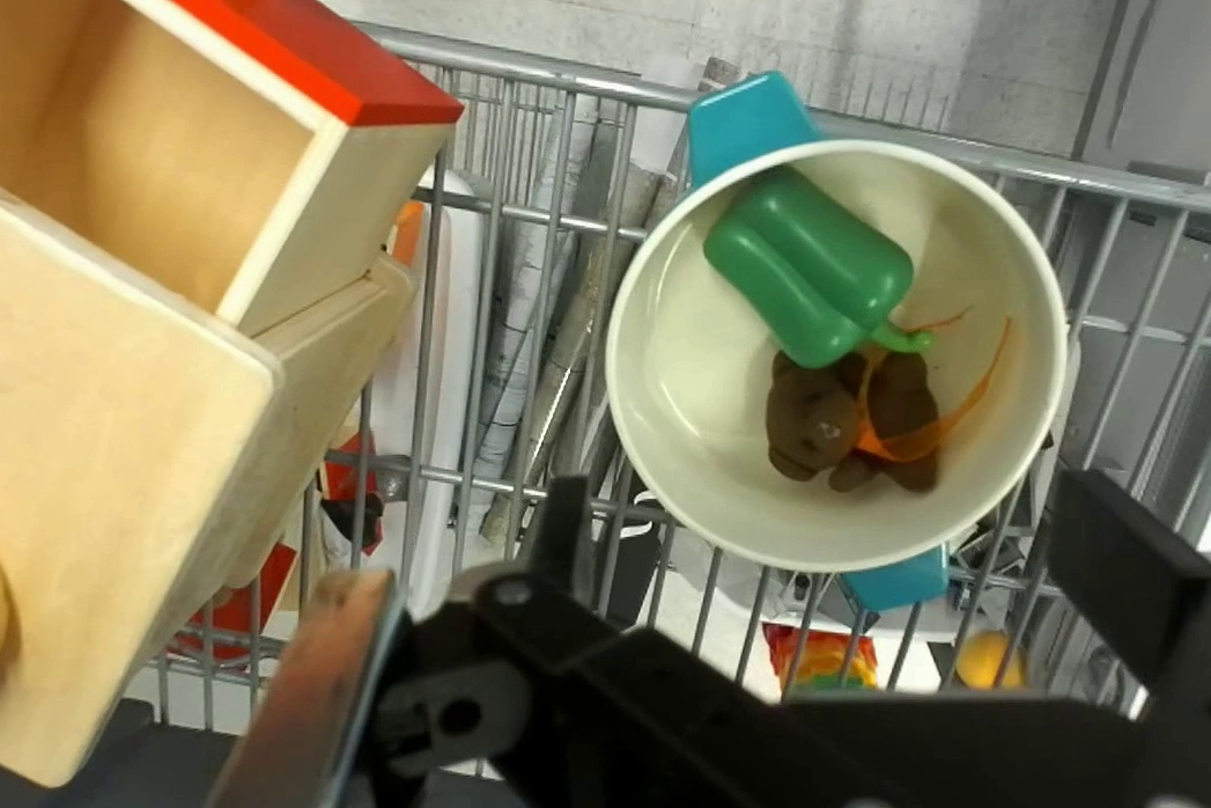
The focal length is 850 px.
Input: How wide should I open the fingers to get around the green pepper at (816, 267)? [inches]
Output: 1.6 in
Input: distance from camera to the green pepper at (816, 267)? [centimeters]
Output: 24.1 cm
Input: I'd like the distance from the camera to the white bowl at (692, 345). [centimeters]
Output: 25.9 cm
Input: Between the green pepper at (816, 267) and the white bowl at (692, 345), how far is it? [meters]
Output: 0.044 m
